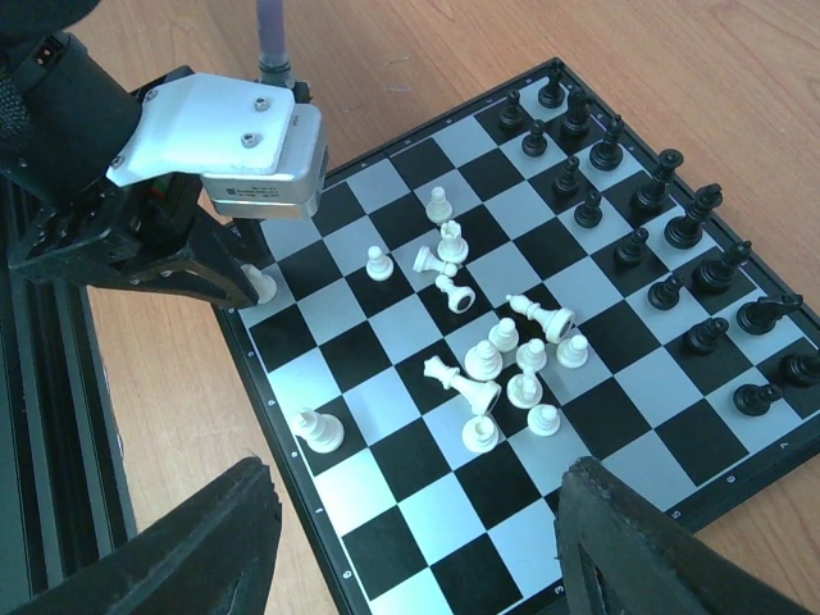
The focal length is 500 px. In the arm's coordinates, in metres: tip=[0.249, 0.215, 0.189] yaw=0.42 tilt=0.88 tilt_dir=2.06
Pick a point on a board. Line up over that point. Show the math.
Board: at (428, 525)
Where the gripper would land: (445, 515)
Offset right in the image ≈ -0.008 m
Offset up in the image ≈ -0.004 m
Image right, in the arm's axes = (cos(yaw), sin(yaw)) = (cos(0.42), sin(0.42)) = (0.913, 0.408)
Image up, in the arm's axes = (-sin(yaw), cos(yaw)) = (-0.408, 0.913)
Move = offset right × image right + offset up × image up = -0.008 × (0.913, 0.408) + (-0.004) × (-0.408, 0.913) = (-0.006, -0.007) m
New position = tip + move = (0.249, 0.215) + (-0.006, -0.007) = (0.243, 0.208) m
Length of the move = √((-0.006)² + (-0.007)²) = 0.009 m
Already lined up (within 0.02 m)? 0.009 < 0.02, so yes
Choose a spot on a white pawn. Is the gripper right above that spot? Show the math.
White pawn: at (454, 250)
Where the gripper would land: (445, 515)
Offset right in the image ≈ 0.007 m
Offset up in the image ≈ 0.139 m
Image right, in the arm's axes = (cos(yaw), sin(yaw)) = (cos(0.42), sin(0.42)) = (0.913, 0.408)
Image up, in the arm's axes = (-sin(yaw), cos(yaw)) = (-0.408, 0.913)
Move = offset right × image right + offset up × image up = 0.007 × (0.913, 0.408) + 0.139 × (-0.408, 0.913) = (-0.050, 0.130) m
New position = tip + move = (0.249, 0.215) + (-0.050, 0.130) = (0.199, 0.345) m
Length of the move = √((-0.050)² + 0.130²) = 0.139 m
Lined up (within 0.02 m)? 0.139 ≥ 0.02, so no
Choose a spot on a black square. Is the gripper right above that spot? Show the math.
Black square: at (696, 434)
Where the gripper would land: (445, 515)
Offset right in the image ≈ 0.123 m
Offset up in the image ≈ 0.037 m
Image right, in the arm's axes = (cos(yaw), sin(yaw)) = (cos(0.42), sin(0.42)) = (0.913, 0.408)
Image up, in the arm's axes = (-sin(yaw), cos(yaw)) = (-0.408, 0.913)
Move = offset right × image right + offset up × image up = 0.123 × (0.913, 0.408) + 0.037 × (-0.408, 0.913) = (0.097, 0.084) m
New position = tip + move = (0.249, 0.215) + (0.097, 0.084) = (0.346, 0.299) m
Length of the move = √(0.097² + 0.084²) = 0.128 m
Lined up (within 0.02 m)? 0.128 ≥ 0.02, so no
